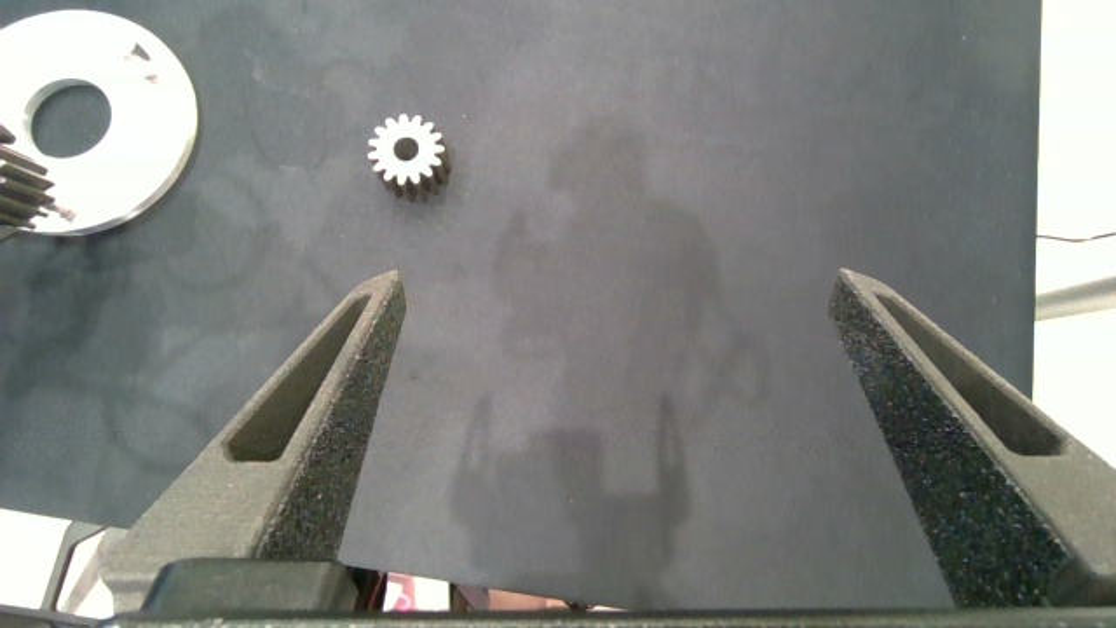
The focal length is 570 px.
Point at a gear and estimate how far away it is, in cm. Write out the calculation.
Location: (408, 156)
Opposite edges: (394, 118), (424, 197)
Span in the image = √((424 − 394)² + (197 − 118)²) = 85 px
Physical span ≈ 4.6 cm
Depth = focal length × physical span / span in the image = 570 × 4.6 / 85 = 30.8 cm
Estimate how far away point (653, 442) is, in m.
0.32
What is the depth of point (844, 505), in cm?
32.3
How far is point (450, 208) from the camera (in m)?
0.34
